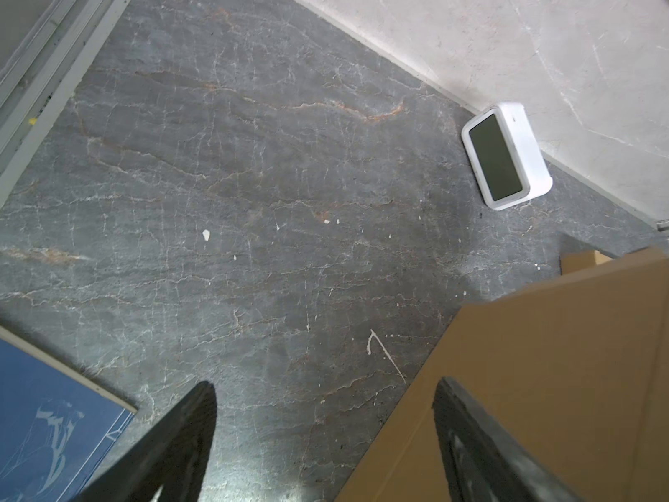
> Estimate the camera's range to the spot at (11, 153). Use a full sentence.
The distance from the camera to the spot at (11, 153) comes out to 22 cm.
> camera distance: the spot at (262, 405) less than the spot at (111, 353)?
no
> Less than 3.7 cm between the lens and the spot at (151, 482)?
no
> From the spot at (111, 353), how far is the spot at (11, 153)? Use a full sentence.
The vector from the spot at (111, 353) to the spot at (11, 153) has a length of 18 cm.
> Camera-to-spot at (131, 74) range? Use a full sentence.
Relative to the camera, the spot at (131, 74) sits at a depth of 27 cm.
